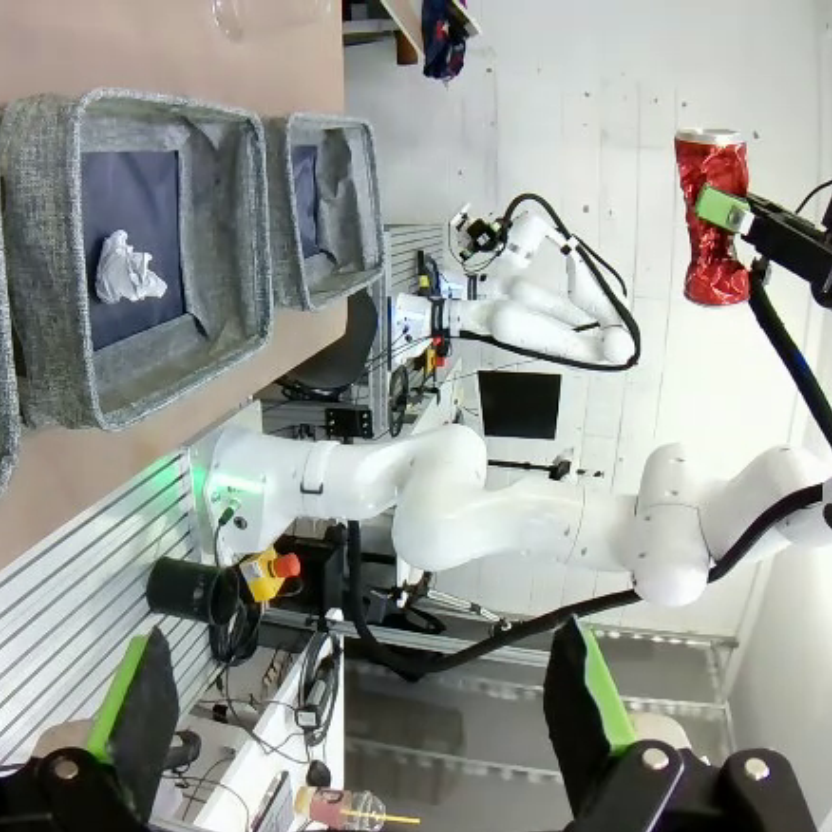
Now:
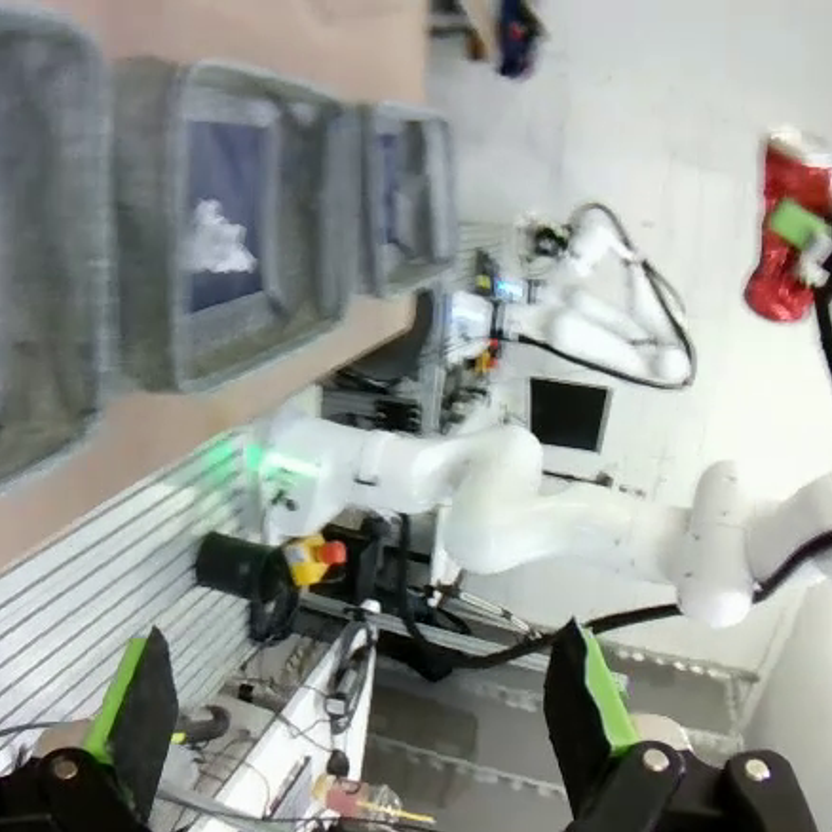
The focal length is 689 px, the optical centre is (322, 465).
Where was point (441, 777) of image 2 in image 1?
[431, 774]
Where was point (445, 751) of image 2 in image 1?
[432, 748]
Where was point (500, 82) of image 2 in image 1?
[430, 84]
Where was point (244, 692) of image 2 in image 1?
[217, 712]
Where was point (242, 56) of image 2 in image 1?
[146, 81]
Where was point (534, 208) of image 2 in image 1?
[469, 204]
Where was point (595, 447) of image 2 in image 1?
[550, 433]
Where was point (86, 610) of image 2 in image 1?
[43, 647]
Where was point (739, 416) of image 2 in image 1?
[693, 391]
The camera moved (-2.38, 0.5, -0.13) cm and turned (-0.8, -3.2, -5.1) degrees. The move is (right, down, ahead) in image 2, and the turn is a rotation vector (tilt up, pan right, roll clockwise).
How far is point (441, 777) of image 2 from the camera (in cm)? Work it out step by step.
Same point in image 1: (431, 774)
Lens distortion: too large to triangulate
Depth by eye ≈ 338.0 cm
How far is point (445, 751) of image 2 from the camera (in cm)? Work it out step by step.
Same point in image 1: (432, 748)
Lens distortion: too large to triangulate
Depth by eye ≈ 353.2 cm
